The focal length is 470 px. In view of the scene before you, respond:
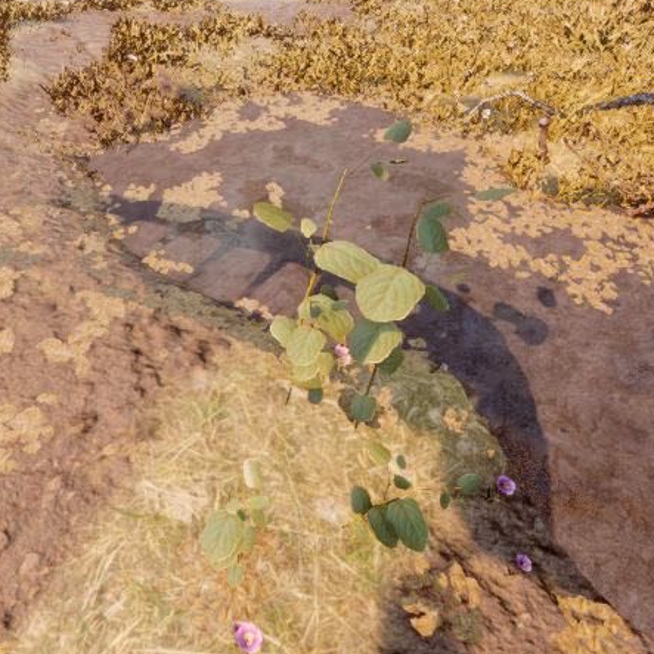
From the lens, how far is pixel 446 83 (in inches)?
493

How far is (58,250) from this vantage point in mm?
6516

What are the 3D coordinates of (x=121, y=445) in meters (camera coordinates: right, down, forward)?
(-2.06, 1.17, 4.55)

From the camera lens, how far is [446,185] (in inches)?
369

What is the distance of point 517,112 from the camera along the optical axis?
10.6 meters

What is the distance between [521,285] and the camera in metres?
7.45

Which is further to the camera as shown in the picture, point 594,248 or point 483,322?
point 594,248

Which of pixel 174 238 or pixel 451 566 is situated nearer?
pixel 451 566

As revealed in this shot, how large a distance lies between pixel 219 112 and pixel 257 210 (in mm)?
8842

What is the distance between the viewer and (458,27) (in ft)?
48.6

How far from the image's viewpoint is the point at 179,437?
4703 mm

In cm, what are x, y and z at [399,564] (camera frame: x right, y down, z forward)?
(62, 211, 440)

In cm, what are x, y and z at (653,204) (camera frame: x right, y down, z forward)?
(532, -205, 840)

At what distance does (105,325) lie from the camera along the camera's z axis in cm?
558

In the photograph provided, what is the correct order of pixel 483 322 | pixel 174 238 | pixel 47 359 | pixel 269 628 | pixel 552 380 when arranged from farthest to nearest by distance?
pixel 174 238
pixel 483 322
pixel 552 380
pixel 47 359
pixel 269 628

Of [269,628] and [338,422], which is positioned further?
[338,422]

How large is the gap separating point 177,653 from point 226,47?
14.2m

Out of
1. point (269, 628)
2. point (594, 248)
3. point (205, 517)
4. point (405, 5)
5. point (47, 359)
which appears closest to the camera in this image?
point (269, 628)

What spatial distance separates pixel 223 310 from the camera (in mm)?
6472

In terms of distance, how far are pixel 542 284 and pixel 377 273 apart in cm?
500

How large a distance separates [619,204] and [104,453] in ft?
31.3

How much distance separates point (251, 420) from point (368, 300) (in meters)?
2.44

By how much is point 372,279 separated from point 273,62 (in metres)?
11.3
